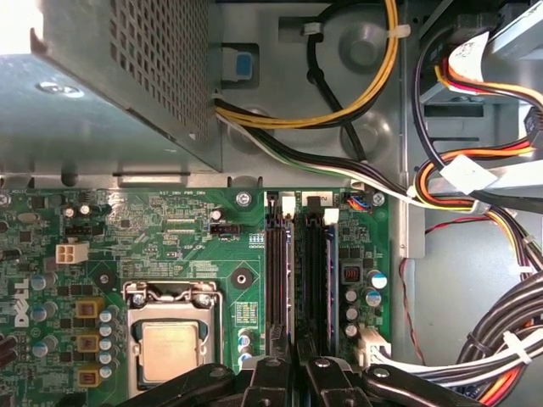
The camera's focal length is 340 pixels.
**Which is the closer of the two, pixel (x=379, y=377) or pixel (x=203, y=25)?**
pixel (x=379, y=377)

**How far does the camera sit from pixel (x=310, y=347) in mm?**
around 124 mm

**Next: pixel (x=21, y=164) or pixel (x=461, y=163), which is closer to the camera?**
pixel (x=461, y=163)

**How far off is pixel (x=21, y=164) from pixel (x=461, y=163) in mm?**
around 182 mm

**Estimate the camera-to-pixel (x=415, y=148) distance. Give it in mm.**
around 186 mm

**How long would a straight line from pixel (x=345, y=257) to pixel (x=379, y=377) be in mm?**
around 93 mm

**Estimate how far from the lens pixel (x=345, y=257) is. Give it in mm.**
around 180 mm

